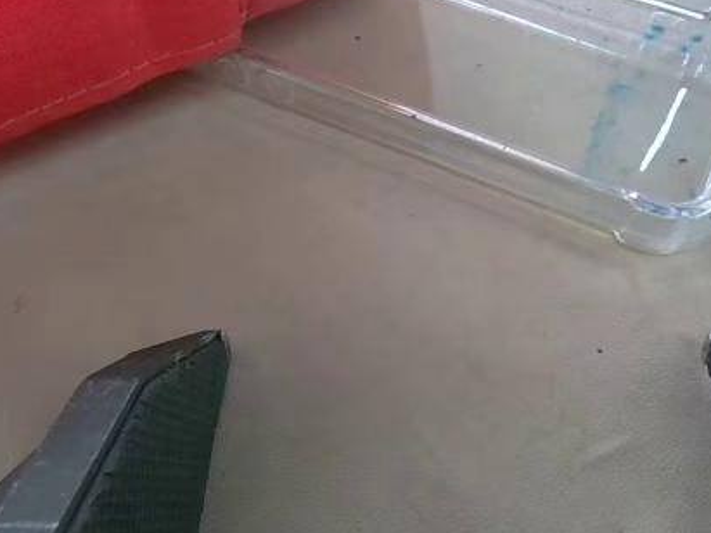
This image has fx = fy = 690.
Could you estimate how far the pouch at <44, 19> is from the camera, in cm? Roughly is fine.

10

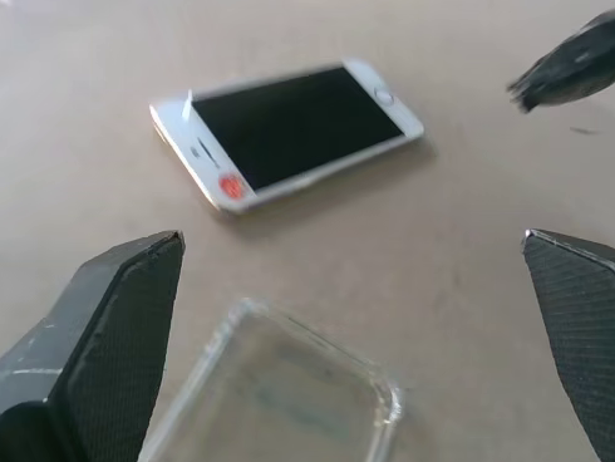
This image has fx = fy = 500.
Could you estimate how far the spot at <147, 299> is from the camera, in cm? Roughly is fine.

8

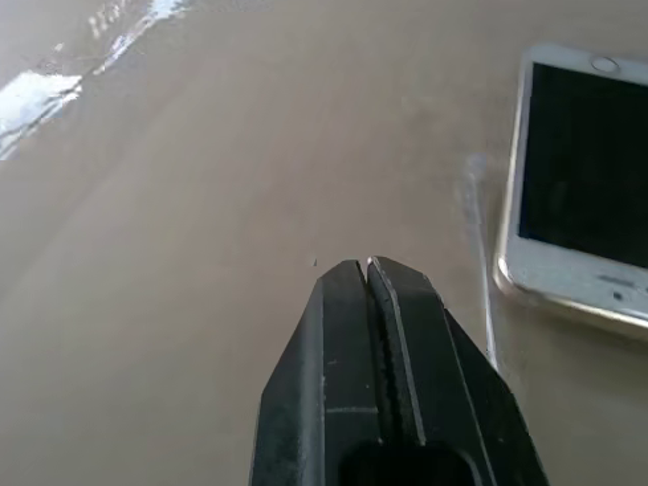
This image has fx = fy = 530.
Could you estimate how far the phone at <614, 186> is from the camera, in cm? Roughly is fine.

15

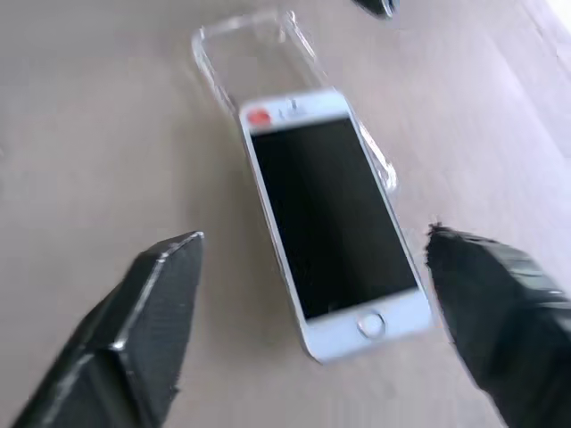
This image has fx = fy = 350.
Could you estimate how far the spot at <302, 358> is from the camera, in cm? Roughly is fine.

14

